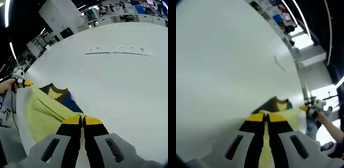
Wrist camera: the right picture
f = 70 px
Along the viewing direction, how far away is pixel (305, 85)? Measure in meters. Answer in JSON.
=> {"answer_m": 2.163}
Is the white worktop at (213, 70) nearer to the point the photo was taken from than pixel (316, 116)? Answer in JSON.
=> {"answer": true}
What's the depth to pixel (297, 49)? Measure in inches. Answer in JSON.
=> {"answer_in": 89.8}
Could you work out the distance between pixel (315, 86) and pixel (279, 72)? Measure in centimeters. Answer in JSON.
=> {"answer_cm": 485.1}
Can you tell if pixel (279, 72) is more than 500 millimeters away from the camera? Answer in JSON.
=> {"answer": false}
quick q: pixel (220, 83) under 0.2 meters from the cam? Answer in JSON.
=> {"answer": true}
